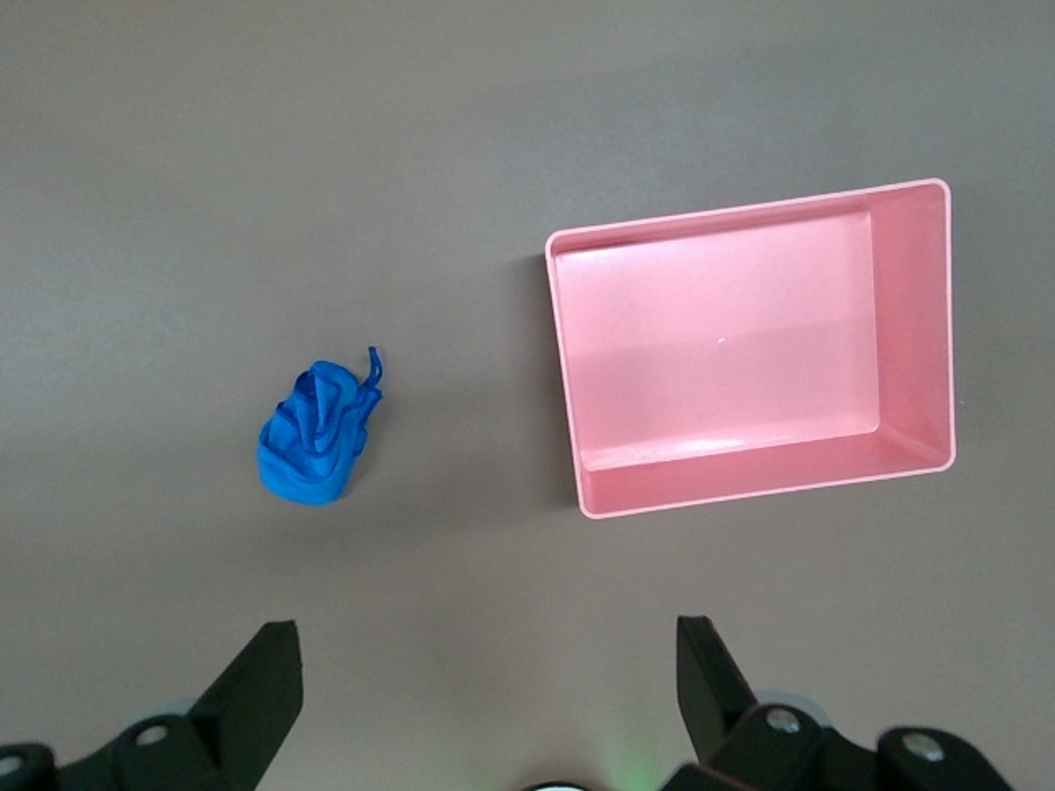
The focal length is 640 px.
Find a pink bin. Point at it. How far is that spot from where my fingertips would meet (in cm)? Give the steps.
Where the fingertips would meet: pixel (489, 630), depth ≈ 16.4 cm
Pink bin: pixel (755, 350), depth ≈ 60.9 cm
Ahead = object depth − fingertip depth = 60.9 − 16.4 = 44.5 cm
Right of the fingertips ≈ 22.5 cm
Down from the fingertips ≈ -10.6 cm
Total distance = √(ahead² + right² + down²) = √(44.5² + 22.5² + (-10.6)²) = 51.0 cm
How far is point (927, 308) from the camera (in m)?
0.532
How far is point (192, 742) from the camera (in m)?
0.102
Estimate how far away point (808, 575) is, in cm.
65.6
